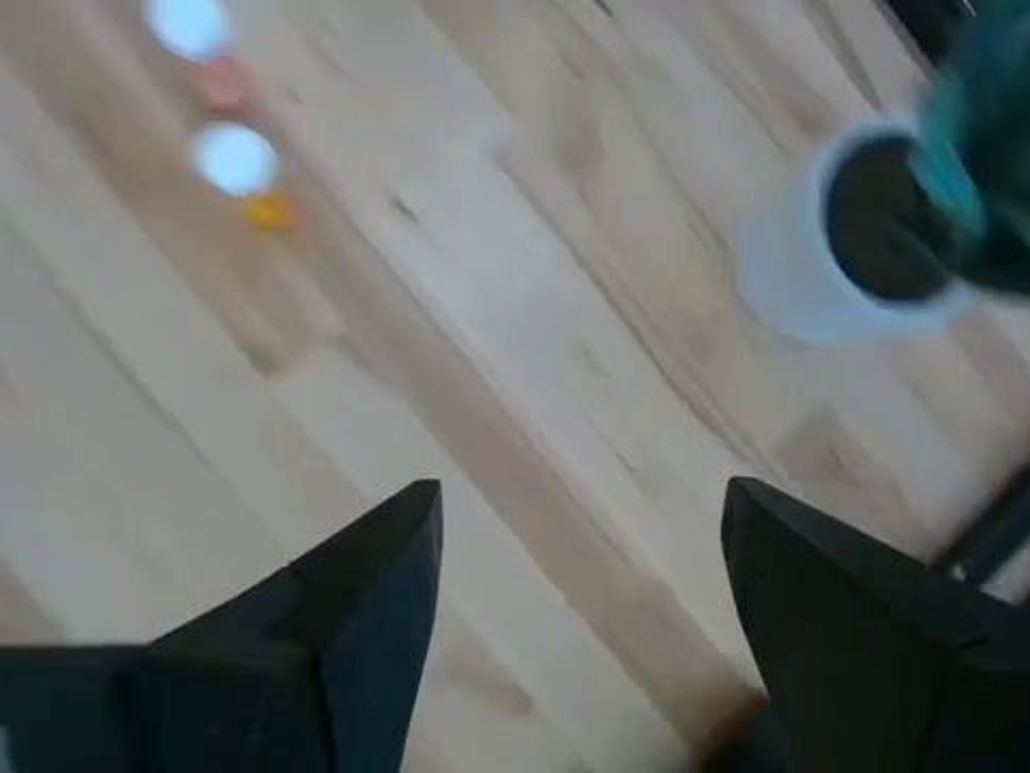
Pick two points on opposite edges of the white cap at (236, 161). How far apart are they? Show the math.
Real size ~ 2.8 cm
Edges: (236, 123), (236, 194)
Size in the image = 194 - 123 = 71 px
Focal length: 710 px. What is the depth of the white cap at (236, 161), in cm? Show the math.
Depth = focal length * real size / size in the image = 710 * 2.8 / 71 = 28.0 cm
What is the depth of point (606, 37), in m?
0.388
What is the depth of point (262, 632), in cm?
6.2
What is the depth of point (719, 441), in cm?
38.5
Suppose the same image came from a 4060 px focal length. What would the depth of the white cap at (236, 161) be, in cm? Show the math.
Depth = focal length * real size / size in the image = 4060 * 2.8 / 71 = 160.1 cm
